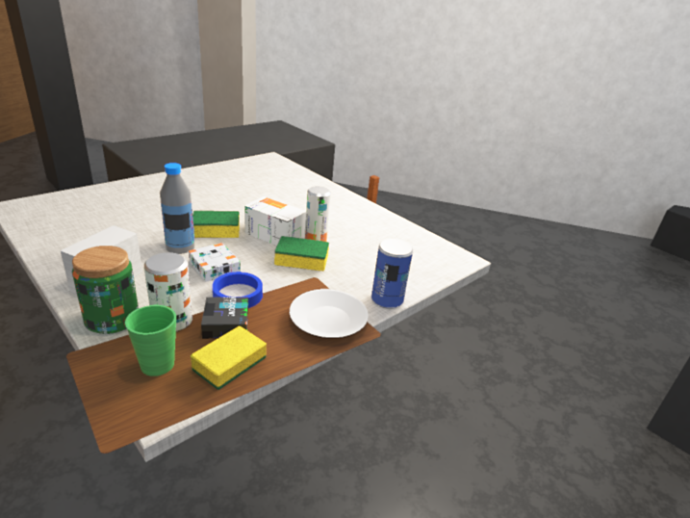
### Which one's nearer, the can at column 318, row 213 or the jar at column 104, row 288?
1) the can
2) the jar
2) the jar

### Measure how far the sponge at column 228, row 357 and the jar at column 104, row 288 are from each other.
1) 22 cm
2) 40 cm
1) 22 cm

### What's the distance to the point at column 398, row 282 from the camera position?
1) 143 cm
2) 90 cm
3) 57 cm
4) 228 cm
2) 90 cm

